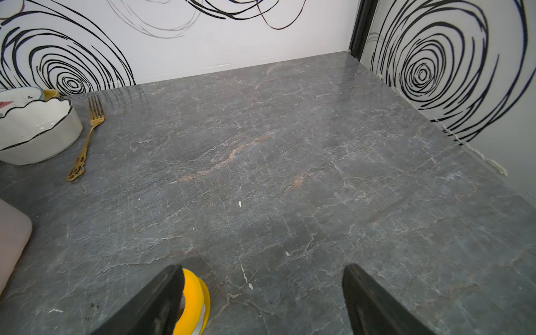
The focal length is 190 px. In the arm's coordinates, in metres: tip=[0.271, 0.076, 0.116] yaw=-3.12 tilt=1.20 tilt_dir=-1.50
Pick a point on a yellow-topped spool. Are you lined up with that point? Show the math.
Yellow-topped spool: pixel (198, 296)
Spot straight below the gripper: (277, 308)
Offset right in the picture ≈ -0.067 m
Offset up in the picture ≈ 0.005 m
Picture right, in the arm's axes = (cos(yaw), sin(yaw)) = (cos(-3.12), sin(-3.12)) = (-1.000, -0.022)
Picture up, in the arm's axes = (-sin(yaw), cos(yaw)) = (0.022, -1.000)
Move = offset right × picture right + offset up × picture up = -0.067 × (-1.000, -0.022) + 0.005 × (0.022, -1.000) = (0.067, -0.004) m
Goal = tip + move = (0.271, 0.076) + (0.067, -0.004) = (0.338, 0.072) m
Distance to move = √(0.067² + (-0.004)²) = 0.067 m
Lined up (within 0.02 m)? 0.067 ≥ 0.02, so no
